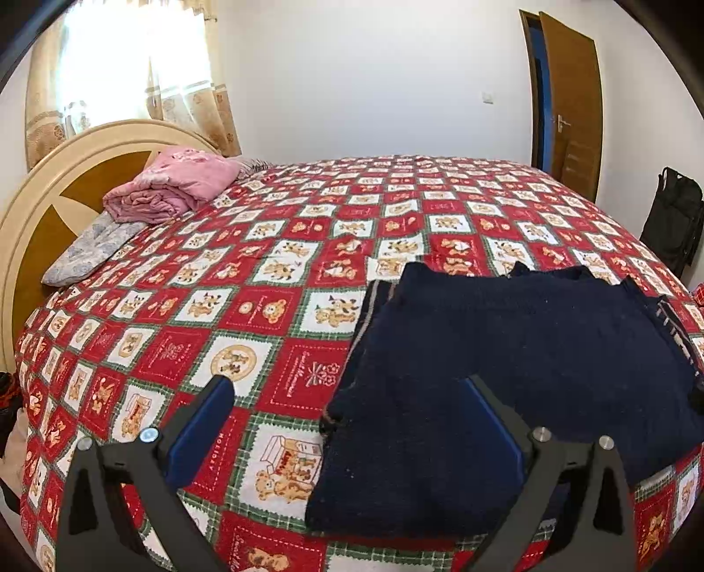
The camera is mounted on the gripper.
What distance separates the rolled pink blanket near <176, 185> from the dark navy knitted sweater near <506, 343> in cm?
My estimate is 102.5 centimetres.
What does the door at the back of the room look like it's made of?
The door looks like it is made of brown wood.
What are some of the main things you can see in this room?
Bed, folded clothing, pillow, curtains, door, black bag
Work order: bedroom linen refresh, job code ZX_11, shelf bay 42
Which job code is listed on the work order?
ZX_11
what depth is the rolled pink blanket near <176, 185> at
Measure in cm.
Around 75.7 centimetres.
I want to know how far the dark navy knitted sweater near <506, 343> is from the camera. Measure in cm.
The dark navy knitted sweater near <506, 343> sits about 20.3 centimetres away.
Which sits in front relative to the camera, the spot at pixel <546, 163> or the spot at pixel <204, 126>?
The spot at pixel <204, 126> is closer to the camera.
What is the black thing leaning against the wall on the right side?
A black bag, likely a backpack
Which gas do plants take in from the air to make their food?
Carbon dioxide
